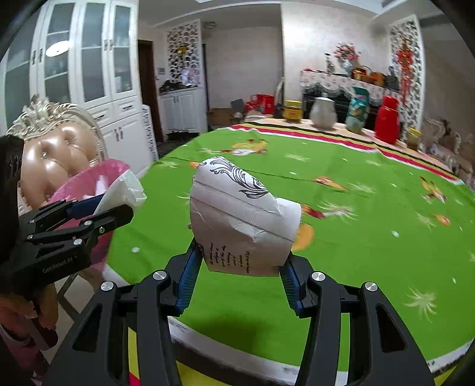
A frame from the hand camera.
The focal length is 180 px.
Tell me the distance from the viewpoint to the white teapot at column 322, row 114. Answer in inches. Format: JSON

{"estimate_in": 27.4}

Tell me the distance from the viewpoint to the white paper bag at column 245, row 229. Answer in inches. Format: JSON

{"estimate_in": 3.6}

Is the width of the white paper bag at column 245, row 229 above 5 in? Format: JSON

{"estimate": false}

